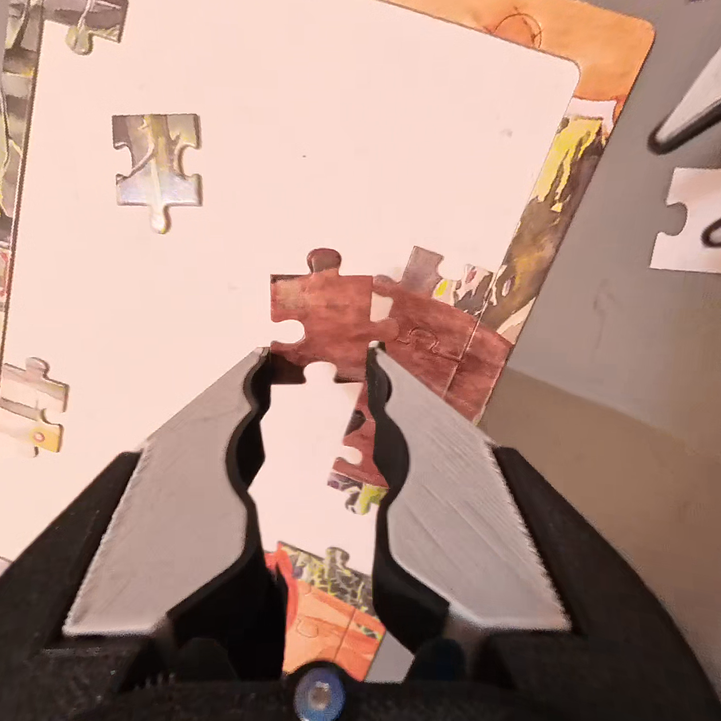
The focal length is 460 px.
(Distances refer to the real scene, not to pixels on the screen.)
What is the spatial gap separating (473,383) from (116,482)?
13.3 centimetres

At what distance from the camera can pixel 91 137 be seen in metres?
0.177

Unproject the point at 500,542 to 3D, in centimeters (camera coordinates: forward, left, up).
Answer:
(7.4, -2.2, -3.0)

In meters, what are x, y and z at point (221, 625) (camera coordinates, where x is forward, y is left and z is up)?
(0.065, 0.021, -0.040)

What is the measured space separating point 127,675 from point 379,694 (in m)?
0.031

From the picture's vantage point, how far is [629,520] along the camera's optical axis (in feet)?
0.601

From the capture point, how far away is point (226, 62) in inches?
6.67

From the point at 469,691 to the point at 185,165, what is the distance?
0.185 metres

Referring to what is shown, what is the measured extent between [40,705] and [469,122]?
0.601ft

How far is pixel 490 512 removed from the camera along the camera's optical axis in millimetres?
80

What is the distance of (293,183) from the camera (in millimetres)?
174

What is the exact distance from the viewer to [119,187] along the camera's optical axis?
7.05 inches

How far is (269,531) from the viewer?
19.8 centimetres

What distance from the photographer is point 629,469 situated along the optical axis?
7.10 inches

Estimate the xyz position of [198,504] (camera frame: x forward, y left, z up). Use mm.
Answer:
(77, 29, -26)

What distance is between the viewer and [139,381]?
0.628ft
